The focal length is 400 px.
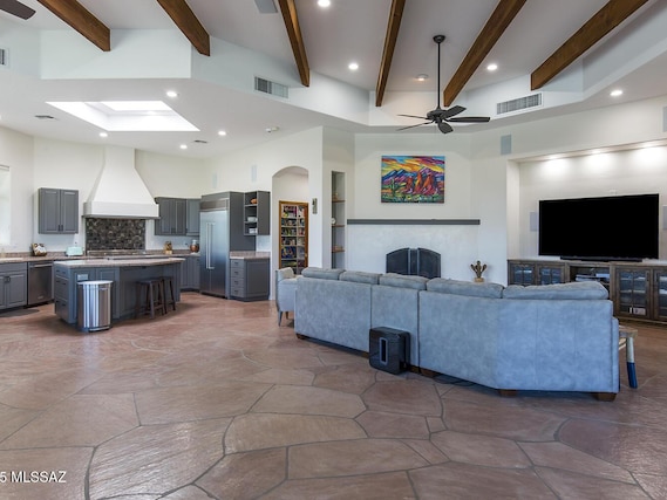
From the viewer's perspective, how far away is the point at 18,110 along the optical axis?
6.36 metres

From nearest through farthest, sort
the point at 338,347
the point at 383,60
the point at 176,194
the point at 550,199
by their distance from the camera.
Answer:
the point at 338,347 → the point at 383,60 → the point at 550,199 → the point at 176,194

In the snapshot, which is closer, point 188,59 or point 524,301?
point 524,301

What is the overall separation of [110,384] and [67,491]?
160cm

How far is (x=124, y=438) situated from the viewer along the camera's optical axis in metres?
2.57

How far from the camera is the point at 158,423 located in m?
2.78

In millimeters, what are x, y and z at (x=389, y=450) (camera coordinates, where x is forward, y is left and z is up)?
(2413, -341, -1213)

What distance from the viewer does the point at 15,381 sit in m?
3.58

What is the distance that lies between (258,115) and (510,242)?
16.7ft

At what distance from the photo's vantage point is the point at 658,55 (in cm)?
445

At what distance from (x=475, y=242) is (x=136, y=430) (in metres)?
6.63

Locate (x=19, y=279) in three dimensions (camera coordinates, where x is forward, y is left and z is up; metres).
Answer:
(6.89, 5.37, -0.50)

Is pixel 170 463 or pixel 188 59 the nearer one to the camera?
pixel 170 463

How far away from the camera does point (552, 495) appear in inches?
77.5

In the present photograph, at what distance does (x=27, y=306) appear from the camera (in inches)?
284

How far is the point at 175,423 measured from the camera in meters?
2.78

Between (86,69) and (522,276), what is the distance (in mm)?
7406

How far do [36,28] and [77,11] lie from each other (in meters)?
1.17

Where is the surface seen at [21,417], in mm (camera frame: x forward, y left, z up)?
(2862, 2216, -1191)

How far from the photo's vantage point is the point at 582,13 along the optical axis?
4.65 m

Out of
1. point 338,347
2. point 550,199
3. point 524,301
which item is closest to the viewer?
point 524,301

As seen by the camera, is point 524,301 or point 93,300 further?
point 93,300

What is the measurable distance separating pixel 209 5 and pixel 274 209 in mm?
4298
